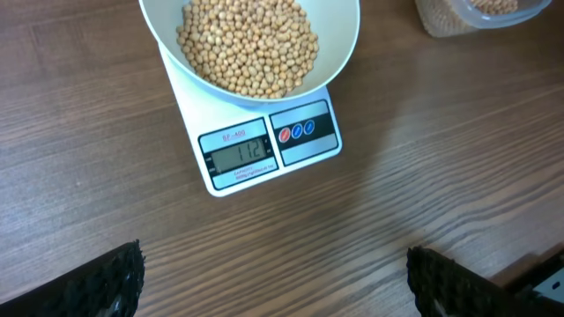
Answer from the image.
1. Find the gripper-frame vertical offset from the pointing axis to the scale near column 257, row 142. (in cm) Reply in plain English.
For the arm to point straight at the scale near column 257, row 142, its up/down shift in the gripper frame is 3.9 cm down.
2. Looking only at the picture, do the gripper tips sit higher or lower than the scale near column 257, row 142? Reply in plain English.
In the picture, the gripper tips appear lower than the scale near column 257, row 142.
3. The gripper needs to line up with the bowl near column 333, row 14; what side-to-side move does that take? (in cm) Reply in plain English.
Measured sideways from the fingers, the position of the bowl near column 333, row 14 is 4.6 cm to the right.
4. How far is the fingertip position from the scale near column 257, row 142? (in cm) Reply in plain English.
The distance from the fingertips to the scale near column 257, row 142 is 20.0 cm.
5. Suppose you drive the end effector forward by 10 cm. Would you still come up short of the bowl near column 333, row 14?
yes
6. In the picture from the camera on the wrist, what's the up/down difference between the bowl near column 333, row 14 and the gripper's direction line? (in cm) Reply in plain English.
The gripper's vertical error to the bowl near column 333, row 14, expressed in its own frame, is 7.6 cm up.
